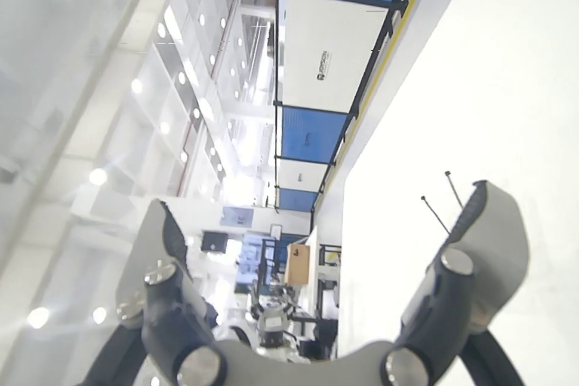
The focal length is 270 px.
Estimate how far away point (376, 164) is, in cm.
67.8
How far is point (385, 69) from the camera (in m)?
2.815
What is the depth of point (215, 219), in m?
4.733
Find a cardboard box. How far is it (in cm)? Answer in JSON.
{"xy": [299, 254], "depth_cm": 216.6}
